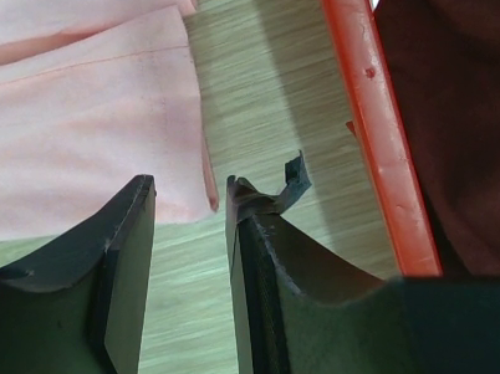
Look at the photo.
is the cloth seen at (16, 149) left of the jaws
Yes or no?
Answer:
Yes.
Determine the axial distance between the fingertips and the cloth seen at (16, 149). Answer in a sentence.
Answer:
That'd be 72 mm.
